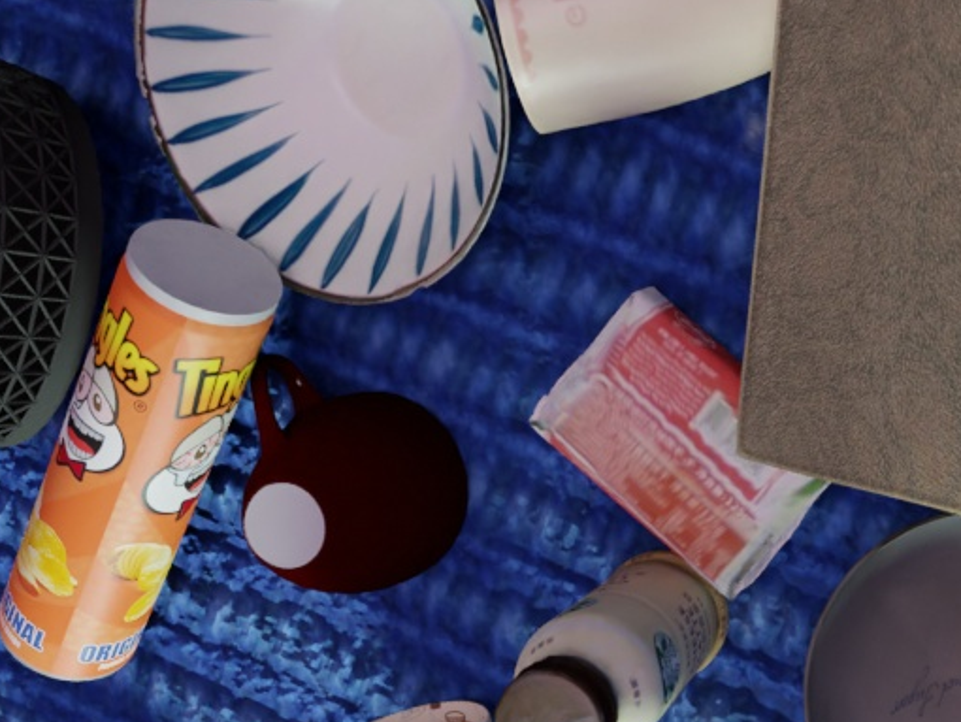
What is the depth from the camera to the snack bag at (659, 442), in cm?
71.3
